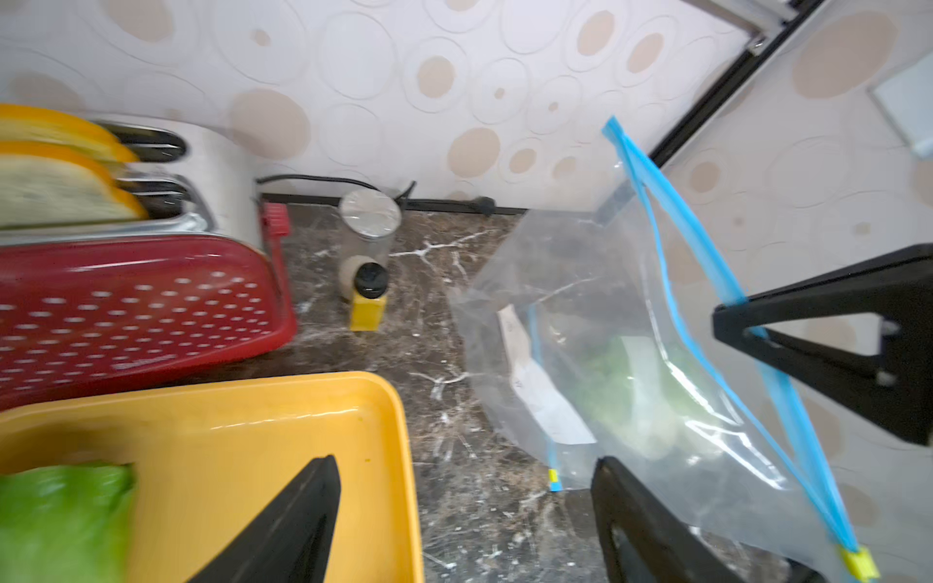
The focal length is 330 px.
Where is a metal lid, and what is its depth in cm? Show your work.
Pixel: (371, 213)
Edge pixels: (343, 196), (396, 229)
Apparent span = √((396 − 343)² + (229 − 196)²) = 62 px
Physical span ≈ 7.1 cm
Depth = focal length × physical span / apparent span = 330 × 7.1 / 62 = 37.8 cm
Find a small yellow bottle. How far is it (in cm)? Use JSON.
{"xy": [371, 282], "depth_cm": 39.7}
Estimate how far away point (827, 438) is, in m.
0.533
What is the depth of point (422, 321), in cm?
51.5
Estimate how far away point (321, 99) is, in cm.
46.9
